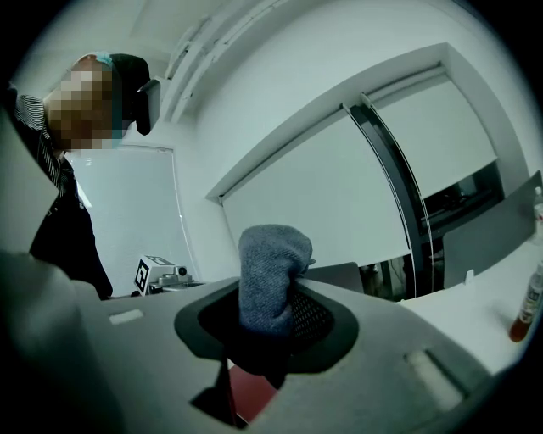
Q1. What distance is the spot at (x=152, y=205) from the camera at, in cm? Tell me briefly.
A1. Looks like 84.6 cm.

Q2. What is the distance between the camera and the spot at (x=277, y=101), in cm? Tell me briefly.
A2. Looks like 61.9 cm.

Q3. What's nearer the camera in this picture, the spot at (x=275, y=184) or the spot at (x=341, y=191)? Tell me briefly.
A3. Going with the spot at (x=341, y=191).

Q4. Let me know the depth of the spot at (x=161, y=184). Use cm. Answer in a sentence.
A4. I'd say 94.7 cm.

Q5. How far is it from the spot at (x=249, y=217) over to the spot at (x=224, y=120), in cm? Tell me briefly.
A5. Estimated: 88.6 cm.

